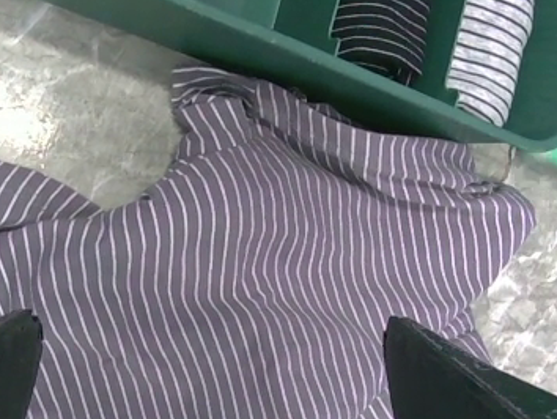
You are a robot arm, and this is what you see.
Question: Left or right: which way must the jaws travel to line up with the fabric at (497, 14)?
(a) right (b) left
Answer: (a)

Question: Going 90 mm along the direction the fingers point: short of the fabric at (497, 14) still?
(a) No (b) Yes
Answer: (b)

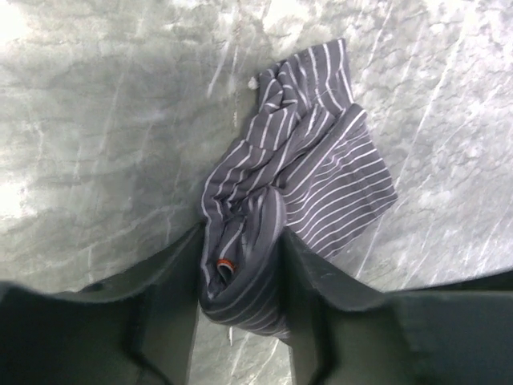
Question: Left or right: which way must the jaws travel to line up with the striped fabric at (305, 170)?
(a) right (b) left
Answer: (a)

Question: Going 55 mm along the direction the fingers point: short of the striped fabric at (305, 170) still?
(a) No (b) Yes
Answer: (a)

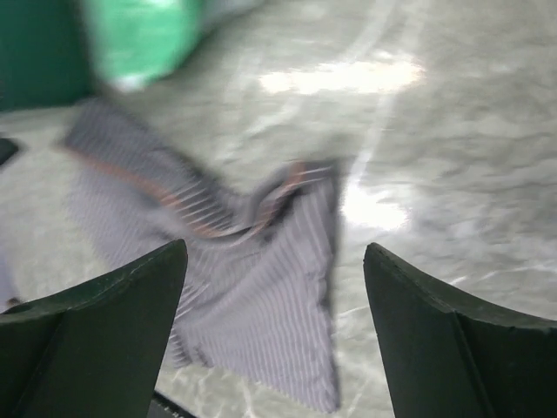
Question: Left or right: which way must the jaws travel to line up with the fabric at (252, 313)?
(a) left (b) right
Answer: (a)

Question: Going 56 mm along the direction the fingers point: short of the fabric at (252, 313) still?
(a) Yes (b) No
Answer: (b)

